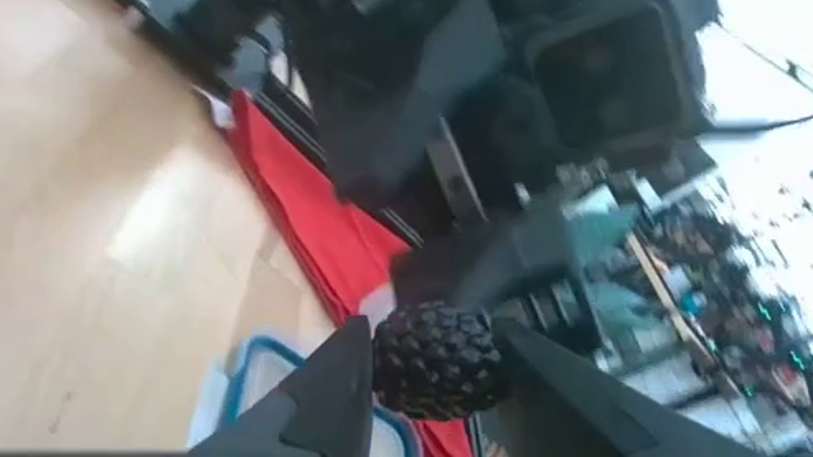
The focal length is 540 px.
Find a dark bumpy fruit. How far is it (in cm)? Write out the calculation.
Location: (439, 362)
Edges: (439, 302), (439, 419)
Span in pixels = 419 - 302 = 117 px
True span ≈ 2.2 cm
Distance from the camera = focal length * true span / span in pixels = 540 * 2.2 / 117 = 10.2 cm
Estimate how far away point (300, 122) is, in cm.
55.9
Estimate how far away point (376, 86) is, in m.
0.16
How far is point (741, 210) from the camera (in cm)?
322.9
